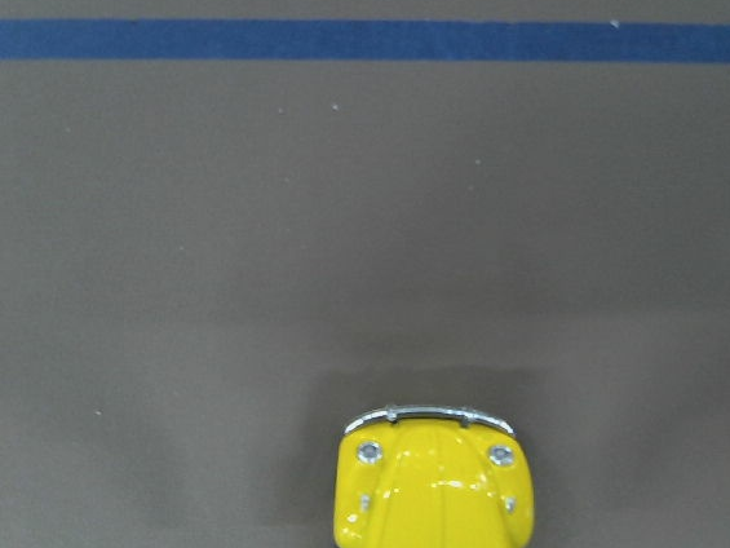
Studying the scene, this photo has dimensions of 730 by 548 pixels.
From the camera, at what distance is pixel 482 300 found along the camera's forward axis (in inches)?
6.52

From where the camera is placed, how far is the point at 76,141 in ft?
0.508

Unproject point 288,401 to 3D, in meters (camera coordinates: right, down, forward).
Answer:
(-0.021, 0.035, 0.165)

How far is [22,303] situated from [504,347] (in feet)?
0.431

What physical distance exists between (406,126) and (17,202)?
104 millimetres

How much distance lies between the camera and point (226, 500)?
0.165m

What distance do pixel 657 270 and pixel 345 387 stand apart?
92 mm

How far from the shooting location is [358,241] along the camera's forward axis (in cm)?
16.1

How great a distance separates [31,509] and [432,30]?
171 mm

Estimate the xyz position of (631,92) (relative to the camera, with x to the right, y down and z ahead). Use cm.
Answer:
(7.2, -4.9, 16.3)

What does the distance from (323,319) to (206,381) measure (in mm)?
36

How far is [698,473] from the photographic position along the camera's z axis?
0.581 feet

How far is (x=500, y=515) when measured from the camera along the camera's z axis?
13.8 cm

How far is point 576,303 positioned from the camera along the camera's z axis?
167 mm

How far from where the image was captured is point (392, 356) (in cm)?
16.6

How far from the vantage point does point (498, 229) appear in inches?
6.44

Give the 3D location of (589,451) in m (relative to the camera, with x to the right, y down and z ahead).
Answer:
(0.064, 0.051, 0.174)

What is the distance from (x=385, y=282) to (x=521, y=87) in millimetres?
64
